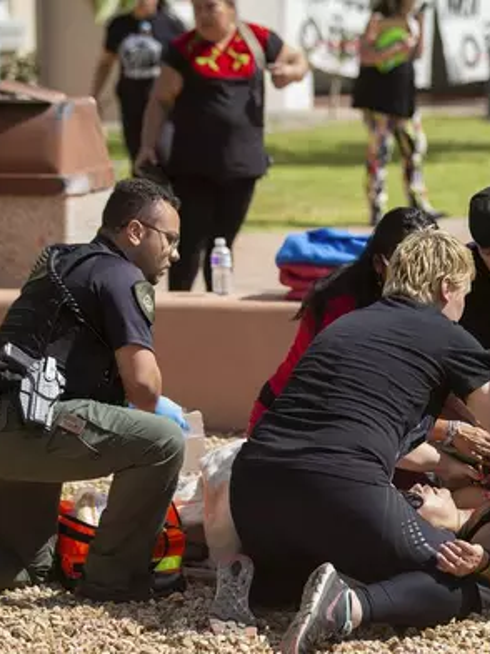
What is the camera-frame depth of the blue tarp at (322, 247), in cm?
1317.2
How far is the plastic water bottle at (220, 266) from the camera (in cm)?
1382.7
